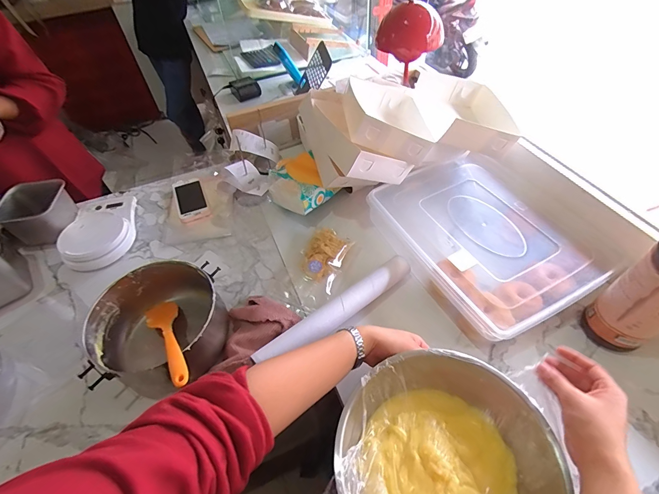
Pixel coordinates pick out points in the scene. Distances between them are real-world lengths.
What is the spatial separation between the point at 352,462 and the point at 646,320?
0.425m

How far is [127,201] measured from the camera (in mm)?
775

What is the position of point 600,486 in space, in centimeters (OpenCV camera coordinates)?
(25.4, 22.4, 31.4)

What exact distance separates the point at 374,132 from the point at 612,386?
0.464 m

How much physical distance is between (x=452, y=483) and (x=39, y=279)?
810 mm

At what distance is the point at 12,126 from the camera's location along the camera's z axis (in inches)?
30.56

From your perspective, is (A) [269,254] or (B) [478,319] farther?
(A) [269,254]

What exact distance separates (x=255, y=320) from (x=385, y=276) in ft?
0.748

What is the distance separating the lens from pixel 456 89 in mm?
698

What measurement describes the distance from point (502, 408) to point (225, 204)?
63.6 centimetres

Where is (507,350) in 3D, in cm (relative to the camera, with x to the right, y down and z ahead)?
(28.1, 16.3, 52.9)

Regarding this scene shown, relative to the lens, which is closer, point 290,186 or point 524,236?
point 524,236

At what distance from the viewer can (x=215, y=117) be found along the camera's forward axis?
1256mm

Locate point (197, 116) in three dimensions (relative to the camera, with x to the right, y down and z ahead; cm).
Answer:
(-76.1, -75.3, 193.5)

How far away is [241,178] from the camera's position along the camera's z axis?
738 millimetres

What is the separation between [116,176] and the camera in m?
2.078

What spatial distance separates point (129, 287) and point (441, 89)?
0.705 meters

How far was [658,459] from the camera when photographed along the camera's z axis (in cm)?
42.8

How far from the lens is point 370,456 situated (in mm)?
399

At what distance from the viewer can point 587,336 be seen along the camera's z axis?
0.534 metres

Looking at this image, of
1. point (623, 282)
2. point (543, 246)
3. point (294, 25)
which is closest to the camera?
point (623, 282)

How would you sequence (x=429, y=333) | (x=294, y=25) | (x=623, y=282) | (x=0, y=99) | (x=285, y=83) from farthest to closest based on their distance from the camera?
1. (x=294, y=25)
2. (x=285, y=83)
3. (x=0, y=99)
4. (x=429, y=333)
5. (x=623, y=282)

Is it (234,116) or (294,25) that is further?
(294,25)
